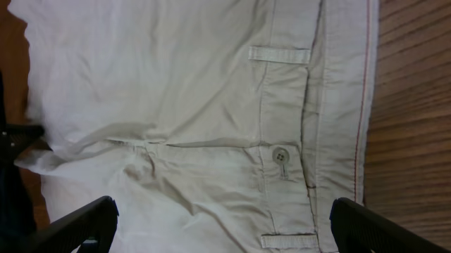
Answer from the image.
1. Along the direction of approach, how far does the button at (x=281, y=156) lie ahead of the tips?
12.7 centimetres
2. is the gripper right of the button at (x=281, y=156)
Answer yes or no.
no
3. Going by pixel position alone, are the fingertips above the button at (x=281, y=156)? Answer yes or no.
no
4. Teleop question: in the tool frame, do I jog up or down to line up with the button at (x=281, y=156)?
down
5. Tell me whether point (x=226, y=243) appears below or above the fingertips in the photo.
below
